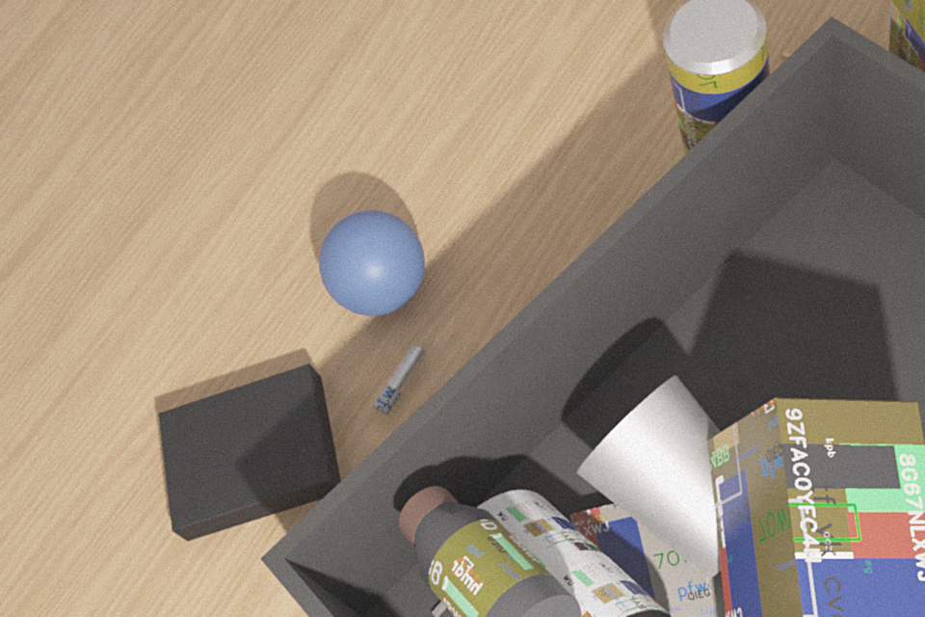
depth of the box @ (248, 453)
Give it in centimeters. 76.1 centimetres
how much further back is the battery @ (400, 380) compared to the cup @ (663, 472)
Give it in centimeters. 14.8 centimetres
Where along the depth axis is the bottle @ (479, 562), counting from the camera? Give it in centimeters. 58.1 centimetres
